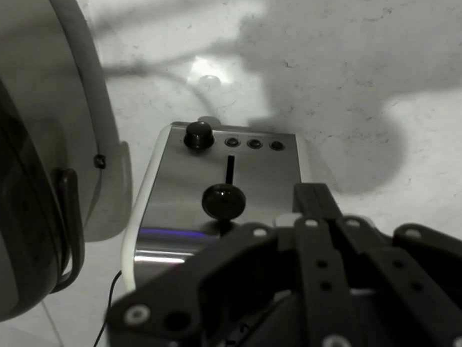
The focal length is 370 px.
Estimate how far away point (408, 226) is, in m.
0.125
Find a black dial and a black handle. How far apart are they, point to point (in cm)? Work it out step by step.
Black dial: at (198, 135), depth ≈ 34.4 cm
Black handle: at (67, 226), depth ≈ 32.2 cm
Offset in the image plane ≈ 13.9 cm
Depth offset = 34.4 - 32.2 = 2.2 cm
Straight-line distance = √(offset in the image plane² + depth offset²) = √(13.9² + 2.2²) = 14.1 cm
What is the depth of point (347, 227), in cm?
12.5
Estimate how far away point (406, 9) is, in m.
0.322
